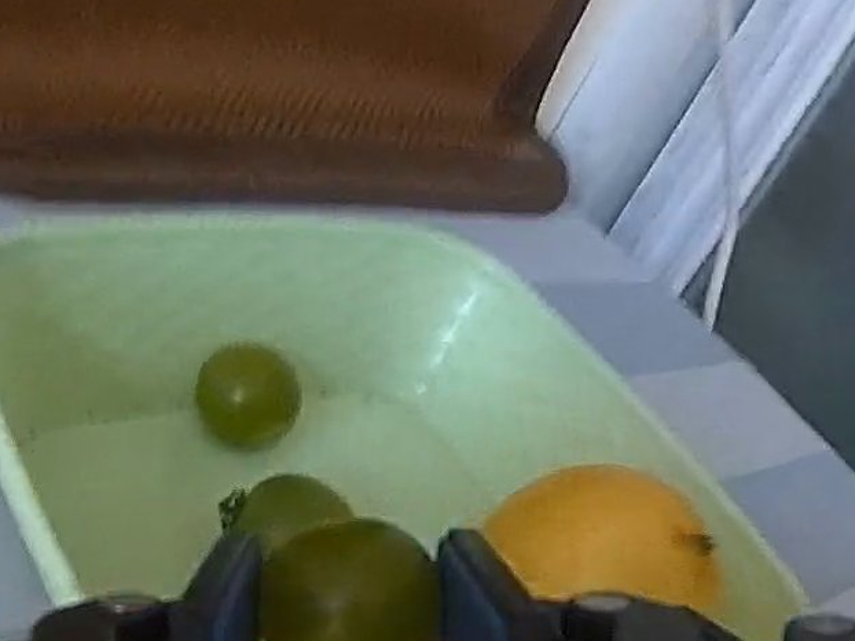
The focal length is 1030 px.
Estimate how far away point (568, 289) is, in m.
0.438
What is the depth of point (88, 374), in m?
0.244
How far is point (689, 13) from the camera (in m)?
0.559
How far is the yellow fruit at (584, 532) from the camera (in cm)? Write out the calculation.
Physical size ≈ 5.2 cm
Edge pixels: (483, 524), (714, 544)
Size in pixels = √((714 − 483)² + (544 − 524)²) = 232 px
Depth = focal length × physical size ÷ size in pixels = 1030 × 5.2 ÷ 232 = 23.1 cm
